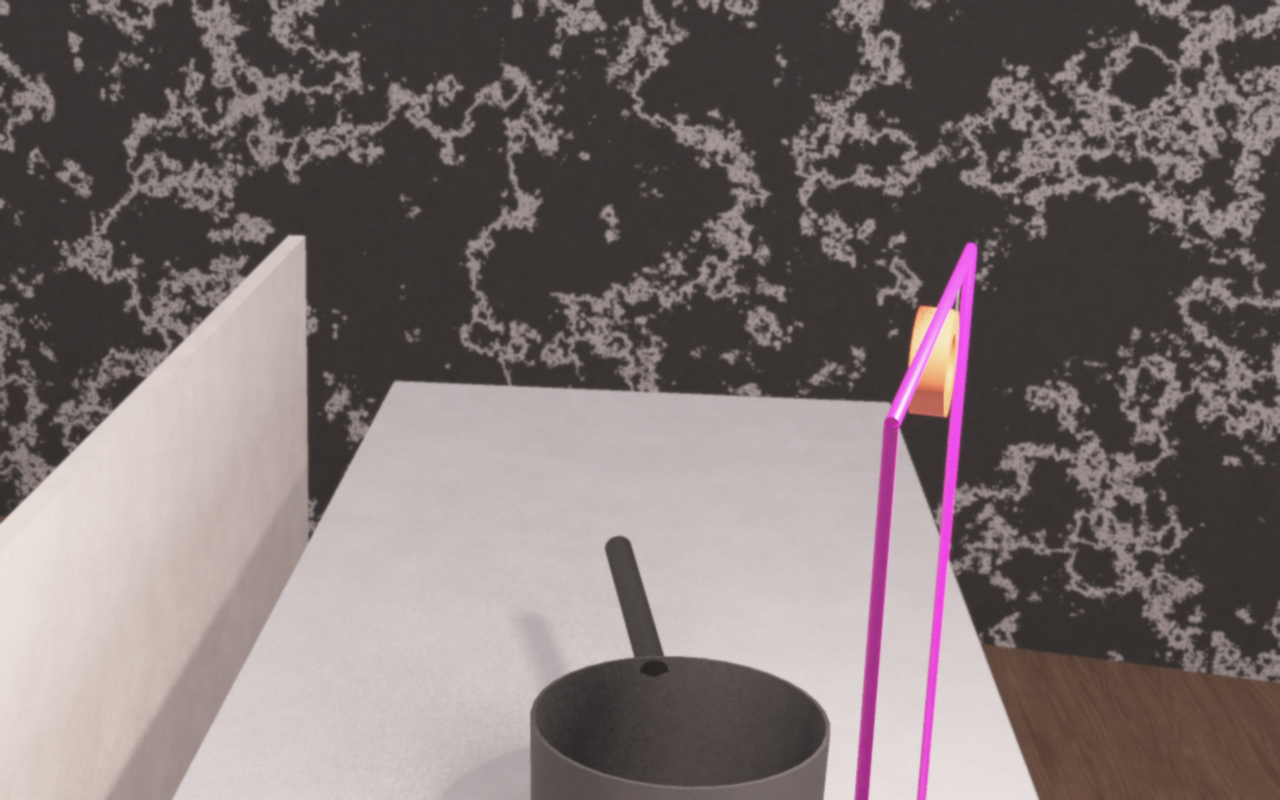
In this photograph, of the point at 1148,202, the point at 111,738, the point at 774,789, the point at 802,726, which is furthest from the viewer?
the point at 1148,202

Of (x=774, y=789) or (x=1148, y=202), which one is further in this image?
(x=1148, y=202)

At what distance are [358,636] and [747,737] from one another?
0.44 metres

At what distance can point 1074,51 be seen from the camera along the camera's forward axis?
3.57 metres

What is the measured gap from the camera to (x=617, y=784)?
1179mm

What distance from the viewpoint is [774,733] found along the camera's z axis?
134.1cm

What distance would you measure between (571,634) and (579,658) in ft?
0.17

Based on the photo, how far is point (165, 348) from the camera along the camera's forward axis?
4.20 meters

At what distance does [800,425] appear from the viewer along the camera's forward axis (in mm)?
2315

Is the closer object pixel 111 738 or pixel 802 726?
pixel 802 726

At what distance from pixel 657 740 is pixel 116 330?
3099mm

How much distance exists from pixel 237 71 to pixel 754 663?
8.828ft

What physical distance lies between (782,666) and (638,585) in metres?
0.24

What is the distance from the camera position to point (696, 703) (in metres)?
1.37

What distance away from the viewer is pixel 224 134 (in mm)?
4029

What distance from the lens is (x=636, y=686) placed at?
1360 mm

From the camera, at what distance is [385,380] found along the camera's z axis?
4.09 m

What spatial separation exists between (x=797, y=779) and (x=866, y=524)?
798 millimetres

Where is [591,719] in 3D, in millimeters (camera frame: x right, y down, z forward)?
(-34, 226, 1349)

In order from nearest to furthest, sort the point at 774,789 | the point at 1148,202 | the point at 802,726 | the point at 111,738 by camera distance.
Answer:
the point at 774,789 < the point at 802,726 < the point at 111,738 < the point at 1148,202

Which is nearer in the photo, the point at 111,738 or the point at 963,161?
the point at 111,738

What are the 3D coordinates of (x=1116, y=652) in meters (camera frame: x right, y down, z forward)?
(0.967, 0.512, 3.862)

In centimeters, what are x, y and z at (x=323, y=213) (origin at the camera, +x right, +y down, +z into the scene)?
(-66.9, -39.4, 402.3)
